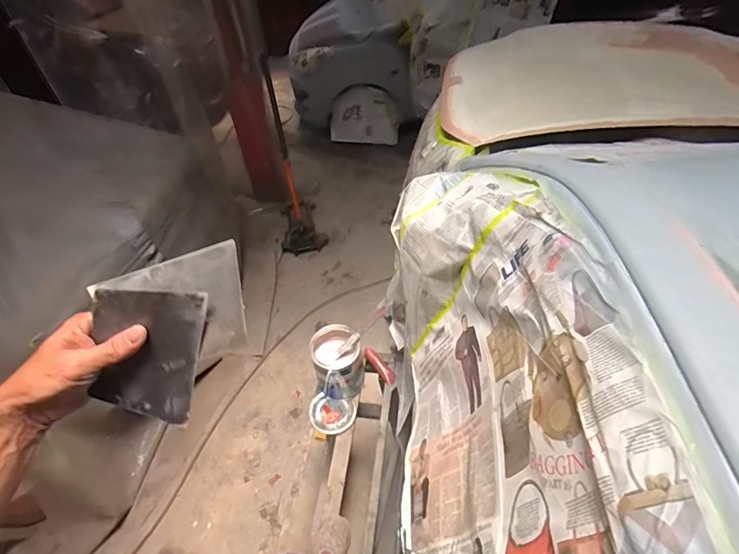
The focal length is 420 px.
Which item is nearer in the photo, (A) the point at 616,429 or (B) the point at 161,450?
(A) the point at 616,429

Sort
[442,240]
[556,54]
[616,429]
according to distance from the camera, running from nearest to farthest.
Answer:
[616,429]
[442,240]
[556,54]

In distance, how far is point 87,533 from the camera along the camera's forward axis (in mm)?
1783

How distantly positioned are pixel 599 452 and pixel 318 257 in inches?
96.54

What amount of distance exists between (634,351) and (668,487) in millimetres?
130

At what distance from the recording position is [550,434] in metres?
0.536

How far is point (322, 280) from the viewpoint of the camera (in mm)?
2686

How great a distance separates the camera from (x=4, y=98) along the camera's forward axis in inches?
74.07

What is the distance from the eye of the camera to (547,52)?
175.5 centimetres

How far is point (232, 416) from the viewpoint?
2.143m

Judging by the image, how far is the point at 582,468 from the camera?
0.475 metres

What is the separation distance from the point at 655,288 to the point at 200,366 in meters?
2.216

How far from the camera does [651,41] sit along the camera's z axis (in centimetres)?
173.1

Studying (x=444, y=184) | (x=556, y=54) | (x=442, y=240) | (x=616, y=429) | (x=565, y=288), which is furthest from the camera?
(x=556, y=54)

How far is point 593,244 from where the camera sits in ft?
1.843

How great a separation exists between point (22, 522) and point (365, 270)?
1.942 metres

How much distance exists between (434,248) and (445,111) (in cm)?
90.8

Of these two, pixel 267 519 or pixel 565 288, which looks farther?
pixel 267 519

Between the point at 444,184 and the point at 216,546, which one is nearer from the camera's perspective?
the point at 444,184

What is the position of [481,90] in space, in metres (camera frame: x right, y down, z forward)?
(0.426, -0.712, 1.605)

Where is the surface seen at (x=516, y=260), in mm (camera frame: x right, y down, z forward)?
(248, -28, 714)

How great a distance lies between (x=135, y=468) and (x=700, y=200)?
2.275 meters

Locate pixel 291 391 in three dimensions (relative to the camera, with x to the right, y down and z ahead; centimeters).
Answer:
(-40.6, 59.0, 221.8)
